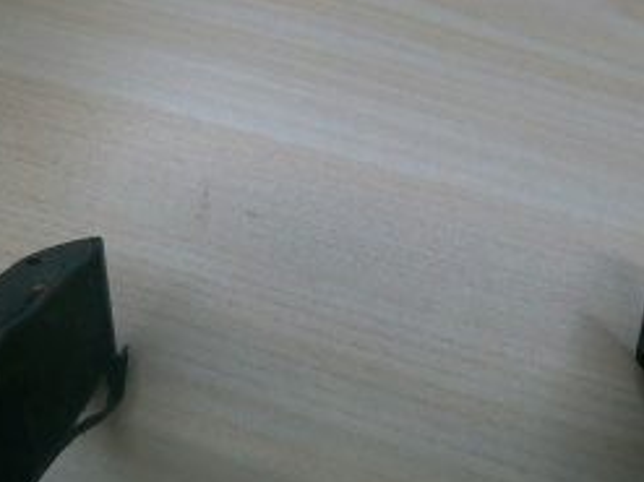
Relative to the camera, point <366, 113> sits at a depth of thirteen centimetres.
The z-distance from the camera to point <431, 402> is ten centimetres.
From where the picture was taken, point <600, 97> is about thirteen centimetres away.
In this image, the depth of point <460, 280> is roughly eleven centimetres.
